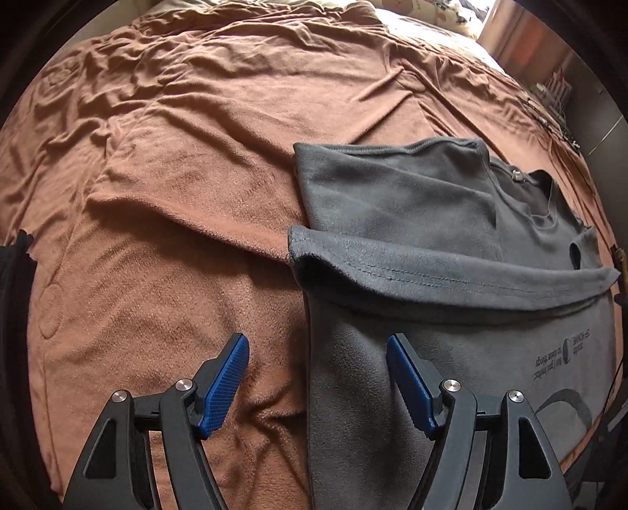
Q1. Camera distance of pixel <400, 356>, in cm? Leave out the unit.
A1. 9.6

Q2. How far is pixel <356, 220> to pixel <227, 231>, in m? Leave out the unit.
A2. 0.085

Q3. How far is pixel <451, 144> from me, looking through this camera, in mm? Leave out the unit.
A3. 196

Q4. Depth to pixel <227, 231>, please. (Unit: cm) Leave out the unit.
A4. 14.5

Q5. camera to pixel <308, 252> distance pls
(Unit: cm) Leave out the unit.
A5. 10.3

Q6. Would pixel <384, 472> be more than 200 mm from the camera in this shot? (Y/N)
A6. N

